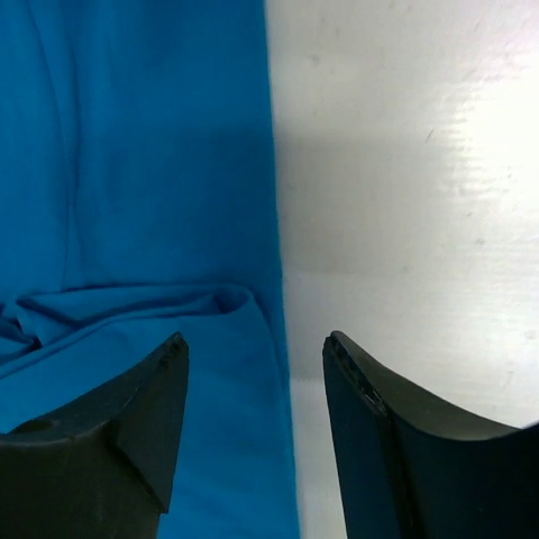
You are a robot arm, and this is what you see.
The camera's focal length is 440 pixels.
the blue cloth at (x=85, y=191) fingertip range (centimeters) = 10
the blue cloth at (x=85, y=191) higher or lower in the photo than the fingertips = higher
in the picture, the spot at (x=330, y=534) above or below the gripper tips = below
